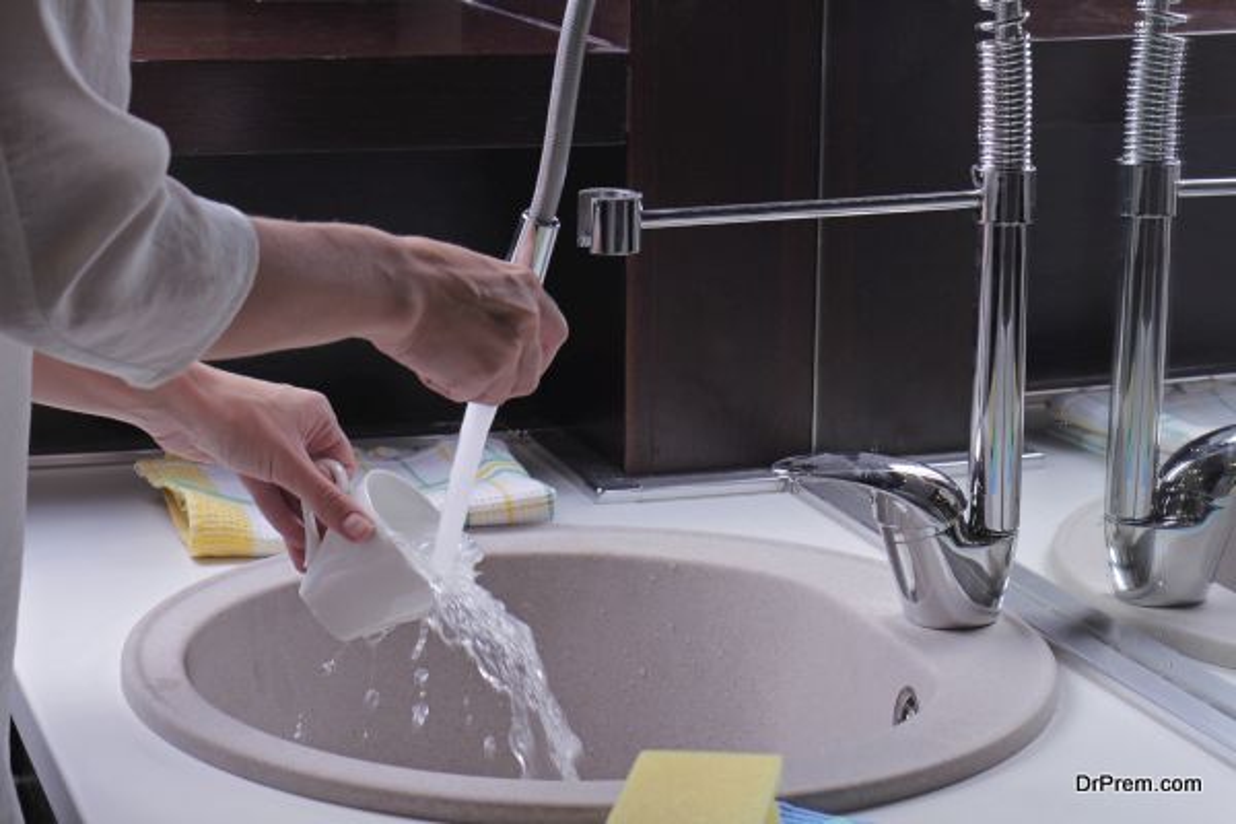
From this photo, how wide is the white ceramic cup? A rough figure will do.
0.1 meters

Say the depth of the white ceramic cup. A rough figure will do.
1.8 meters

